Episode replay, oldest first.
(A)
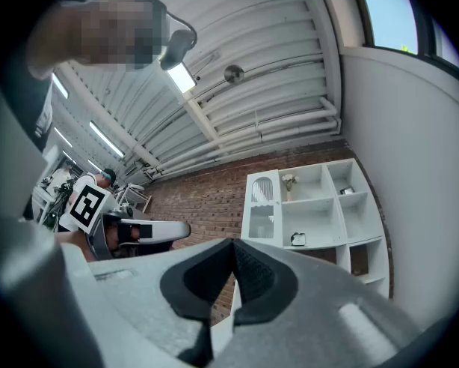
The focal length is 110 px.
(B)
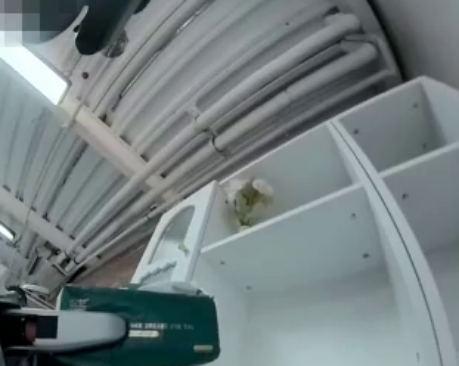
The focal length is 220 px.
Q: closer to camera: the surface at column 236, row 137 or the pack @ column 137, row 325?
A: The pack @ column 137, row 325
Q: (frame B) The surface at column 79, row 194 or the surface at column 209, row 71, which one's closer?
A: The surface at column 209, row 71
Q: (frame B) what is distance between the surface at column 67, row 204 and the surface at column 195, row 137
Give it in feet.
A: 7.0 ft
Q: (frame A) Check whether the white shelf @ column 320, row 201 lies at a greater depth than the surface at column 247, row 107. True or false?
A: False
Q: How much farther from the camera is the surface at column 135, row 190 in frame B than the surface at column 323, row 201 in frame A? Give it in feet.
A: 3.4 ft
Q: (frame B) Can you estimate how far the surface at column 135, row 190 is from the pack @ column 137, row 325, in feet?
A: 5.7 ft
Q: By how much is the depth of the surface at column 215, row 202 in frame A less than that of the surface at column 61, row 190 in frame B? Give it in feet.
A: 2.4 ft
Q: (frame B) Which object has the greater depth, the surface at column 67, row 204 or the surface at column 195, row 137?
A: The surface at column 67, row 204
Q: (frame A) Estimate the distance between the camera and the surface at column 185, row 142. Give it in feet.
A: 7.4 ft
